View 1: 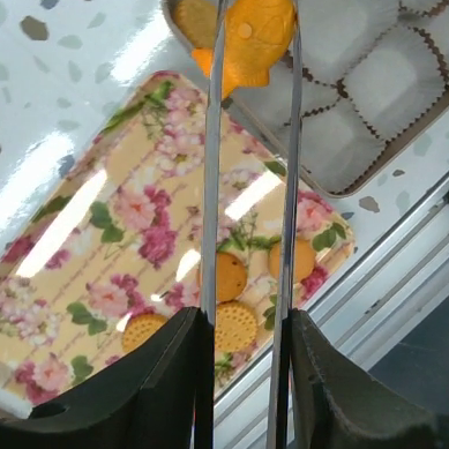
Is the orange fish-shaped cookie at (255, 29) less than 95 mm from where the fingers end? no
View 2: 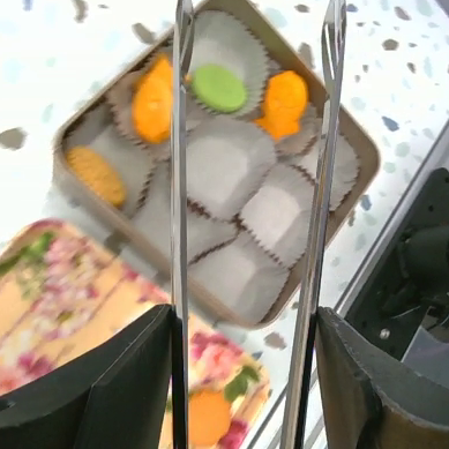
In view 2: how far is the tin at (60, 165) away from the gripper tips 171 mm
